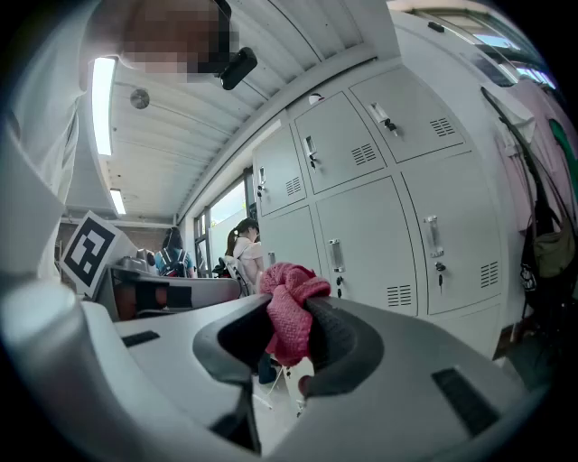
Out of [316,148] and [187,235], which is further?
[187,235]

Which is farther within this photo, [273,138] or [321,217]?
[273,138]

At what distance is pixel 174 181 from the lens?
7.113ft

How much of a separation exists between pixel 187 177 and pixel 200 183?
0.294 metres

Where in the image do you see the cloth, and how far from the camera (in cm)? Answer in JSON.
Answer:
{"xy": [289, 311], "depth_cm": 8.4}

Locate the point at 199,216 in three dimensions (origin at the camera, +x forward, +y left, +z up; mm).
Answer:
(3246, 2400, 346)

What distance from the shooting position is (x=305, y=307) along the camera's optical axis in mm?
90

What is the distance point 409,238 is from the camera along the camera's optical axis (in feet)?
0.994

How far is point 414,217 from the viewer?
0.976 ft

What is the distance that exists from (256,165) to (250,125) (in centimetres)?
110.1

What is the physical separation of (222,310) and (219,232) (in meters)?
2.803

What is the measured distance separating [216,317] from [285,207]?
1.733ft

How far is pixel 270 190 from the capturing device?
2.083 ft

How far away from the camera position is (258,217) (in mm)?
676

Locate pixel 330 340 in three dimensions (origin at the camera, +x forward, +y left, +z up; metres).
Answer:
(0.068, -0.026, -0.069)

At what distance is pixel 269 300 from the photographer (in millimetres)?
91

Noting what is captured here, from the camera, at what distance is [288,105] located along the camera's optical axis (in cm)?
117.6

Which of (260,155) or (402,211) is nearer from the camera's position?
(402,211)
